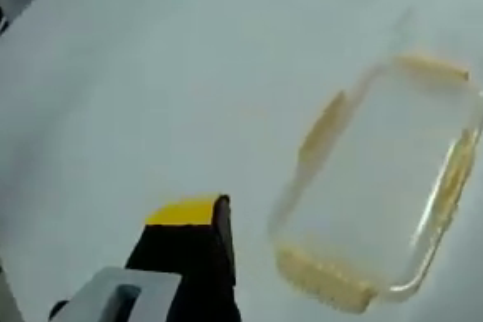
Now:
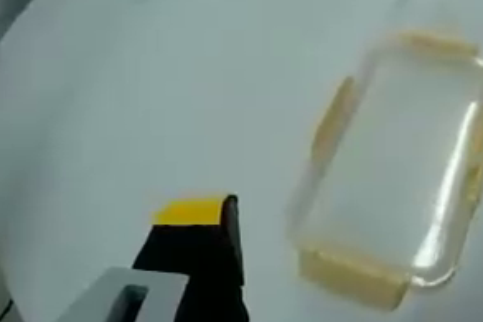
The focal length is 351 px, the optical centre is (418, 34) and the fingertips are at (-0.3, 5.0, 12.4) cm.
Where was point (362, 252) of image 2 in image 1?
[337, 257]
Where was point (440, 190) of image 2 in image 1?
[419, 205]
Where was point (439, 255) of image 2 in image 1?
[408, 264]
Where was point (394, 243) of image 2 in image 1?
[369, 251]
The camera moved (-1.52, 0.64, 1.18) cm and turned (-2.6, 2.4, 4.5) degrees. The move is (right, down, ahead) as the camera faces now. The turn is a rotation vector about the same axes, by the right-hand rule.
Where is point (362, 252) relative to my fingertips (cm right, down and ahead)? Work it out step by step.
Match in image 1: (337, 257)
Lens distortion: too large to triangulate
Depth by eye ≈ 17.8 cm
Right of the camera ≈ -3.3 cm
Down from the camera ≈ 13.0 cm
Offset = (right, down, depth) − fingertips = (-3.3, 13.0, 17.8) − (-0.3, 5.0, 12.4) = (-3.0, 8.0, 5.4) cm
Would the fingertips close on that exact spot? no
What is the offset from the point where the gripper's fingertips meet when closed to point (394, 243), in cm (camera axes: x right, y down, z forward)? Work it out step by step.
Match in image 1: (369, 251)
Lens distortion: too large to triangulate
Depth by eye ≈ 18.2 cm
Right of the camera ≈ -1.4 cm
Down from the camera ≈ 12.4 cm
Offset = (right, down, depth) − fingertips = (-1.4, 12.4, 18.2) − (-0.3, 5.0, 12.4) = (-1.1, 7.4, 5.8) cm
Would the fingertips close on that exact spot? no
